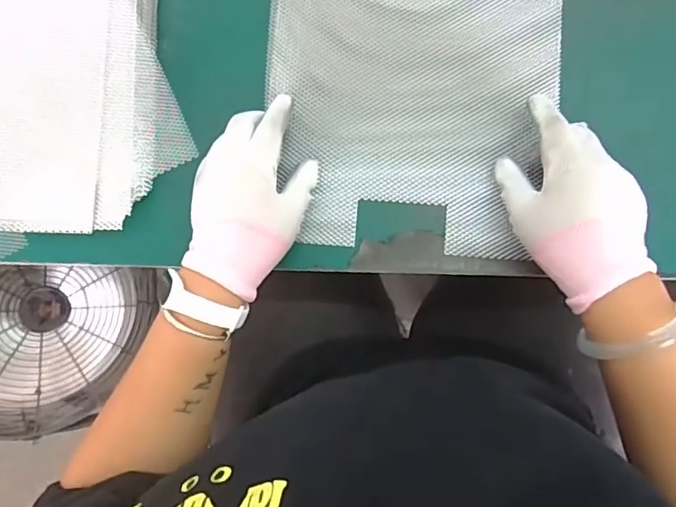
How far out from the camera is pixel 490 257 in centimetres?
42.5

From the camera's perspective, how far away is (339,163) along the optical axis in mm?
445

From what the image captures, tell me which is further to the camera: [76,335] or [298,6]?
[76,335]

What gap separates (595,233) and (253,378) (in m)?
0.376

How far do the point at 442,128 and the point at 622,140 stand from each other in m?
0.261

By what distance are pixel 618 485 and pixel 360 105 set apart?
1.097 feet

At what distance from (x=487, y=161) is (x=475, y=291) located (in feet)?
0.789

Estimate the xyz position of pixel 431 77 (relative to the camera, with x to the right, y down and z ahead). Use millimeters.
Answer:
(85, -159, 452)

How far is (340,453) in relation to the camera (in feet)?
0.882

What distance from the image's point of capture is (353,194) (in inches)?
17.38

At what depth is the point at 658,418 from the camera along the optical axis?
362mm

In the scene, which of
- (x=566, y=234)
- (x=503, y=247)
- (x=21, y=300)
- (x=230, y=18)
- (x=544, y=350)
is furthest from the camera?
(x=21, y=300)

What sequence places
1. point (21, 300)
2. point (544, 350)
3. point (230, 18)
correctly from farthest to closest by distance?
1. point (21, 300)
2. point (544, 350)
3. point (230, 18)

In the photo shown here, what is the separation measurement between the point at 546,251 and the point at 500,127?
4.86 inches

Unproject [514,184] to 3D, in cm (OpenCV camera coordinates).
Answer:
(13.8, -5.5, 39.9)

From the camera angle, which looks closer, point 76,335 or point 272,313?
point 272,313

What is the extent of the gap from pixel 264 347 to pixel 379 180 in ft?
0.791

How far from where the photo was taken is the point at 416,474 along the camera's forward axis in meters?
0.259

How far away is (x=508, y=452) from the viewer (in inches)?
10.71

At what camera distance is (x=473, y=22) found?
44.2 cm

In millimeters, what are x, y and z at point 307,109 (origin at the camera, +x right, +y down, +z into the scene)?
(-26, -128, 445)

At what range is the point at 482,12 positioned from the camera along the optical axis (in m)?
0.439

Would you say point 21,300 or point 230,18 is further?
point 21,300
